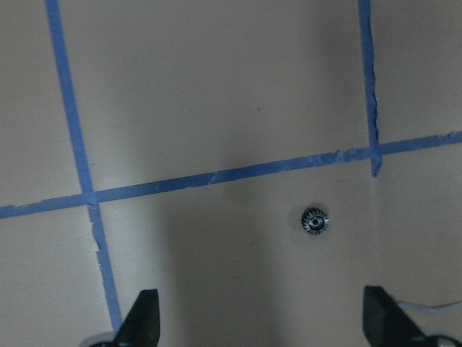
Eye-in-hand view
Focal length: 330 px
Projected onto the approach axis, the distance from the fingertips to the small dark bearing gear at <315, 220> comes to 0.128 m.
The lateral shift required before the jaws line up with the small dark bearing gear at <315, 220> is 0.057 m to the right.
